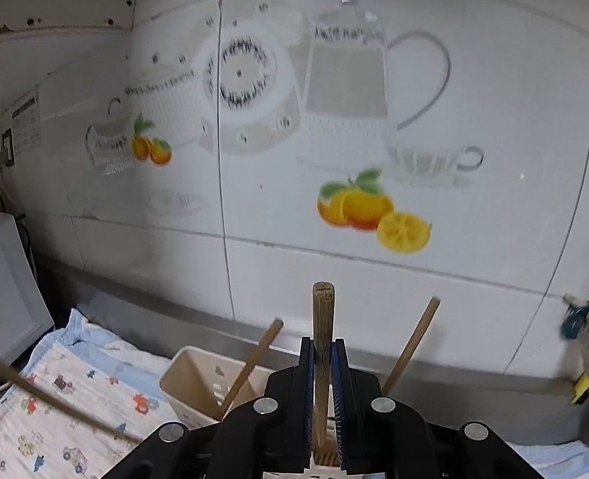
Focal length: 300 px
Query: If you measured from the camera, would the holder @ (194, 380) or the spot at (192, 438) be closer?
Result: spot at (192, 438)
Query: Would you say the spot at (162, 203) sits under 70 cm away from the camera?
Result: yep
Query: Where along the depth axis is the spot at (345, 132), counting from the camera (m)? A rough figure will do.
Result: 0.23
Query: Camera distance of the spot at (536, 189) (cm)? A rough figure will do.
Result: 19
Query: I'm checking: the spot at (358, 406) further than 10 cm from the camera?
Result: nope
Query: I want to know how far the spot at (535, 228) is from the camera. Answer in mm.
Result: 198
